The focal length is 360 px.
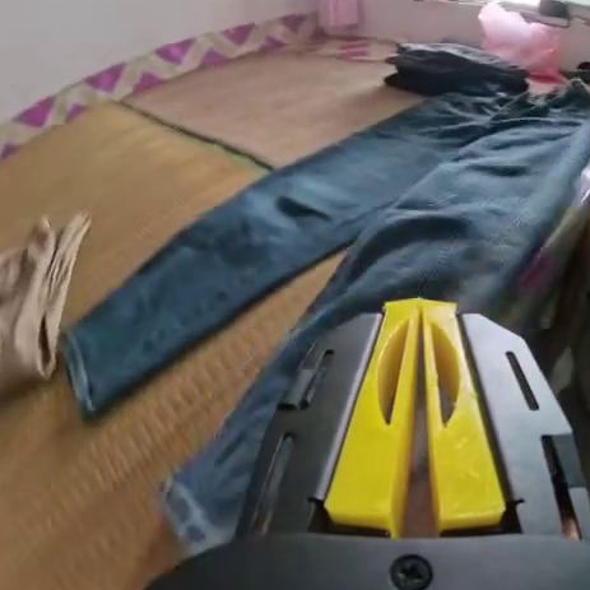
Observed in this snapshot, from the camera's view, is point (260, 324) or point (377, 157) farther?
point (377, 157)

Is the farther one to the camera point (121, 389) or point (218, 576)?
point (121, 389)

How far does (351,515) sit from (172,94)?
6.570 ft

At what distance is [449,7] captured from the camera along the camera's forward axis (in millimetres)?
1645

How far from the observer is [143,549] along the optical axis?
0.935ft

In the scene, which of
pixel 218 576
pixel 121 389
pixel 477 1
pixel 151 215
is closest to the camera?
pixel 218 576

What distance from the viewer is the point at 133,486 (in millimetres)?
335

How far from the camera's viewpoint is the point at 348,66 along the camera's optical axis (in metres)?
1.515

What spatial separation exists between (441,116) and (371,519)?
1.004 metres

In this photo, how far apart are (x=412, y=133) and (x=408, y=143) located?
0.232 ft

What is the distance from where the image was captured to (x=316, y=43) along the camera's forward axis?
2221 mm

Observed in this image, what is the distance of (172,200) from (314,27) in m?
2.570

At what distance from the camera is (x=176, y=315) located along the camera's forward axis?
0.487m

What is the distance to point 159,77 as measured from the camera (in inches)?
81.64

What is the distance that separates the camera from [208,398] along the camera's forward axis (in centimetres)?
39.0

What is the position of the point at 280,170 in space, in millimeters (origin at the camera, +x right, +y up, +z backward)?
(-38, 253, -729)

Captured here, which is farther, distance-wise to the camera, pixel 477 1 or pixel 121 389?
pixel 477 1

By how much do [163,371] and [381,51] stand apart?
2.070m

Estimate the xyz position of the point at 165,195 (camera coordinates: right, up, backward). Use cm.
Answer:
(-29.0, 20.7, -76.5)

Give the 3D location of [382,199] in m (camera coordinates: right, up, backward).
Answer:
(0.142, 0.162, -0.583)

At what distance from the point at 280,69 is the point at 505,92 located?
45.03 inches

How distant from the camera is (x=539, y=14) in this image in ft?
4.191

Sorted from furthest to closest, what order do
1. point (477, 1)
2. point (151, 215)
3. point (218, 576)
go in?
point (477, 1), point (151, 215), point (218, 576)
